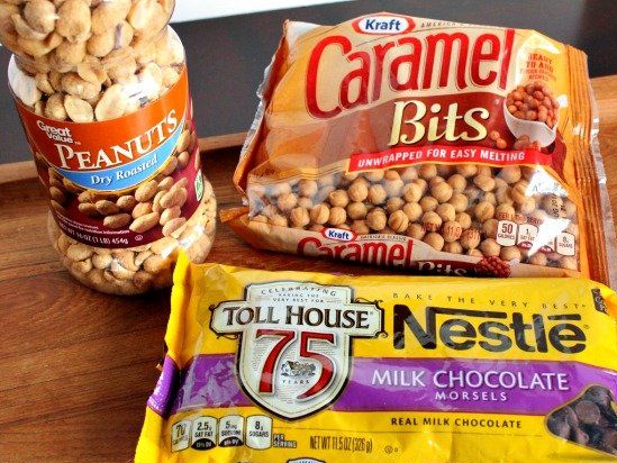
<question>the peanut jar label how wide
Answer in inches.</question>
<answer>3.1 in</answer>
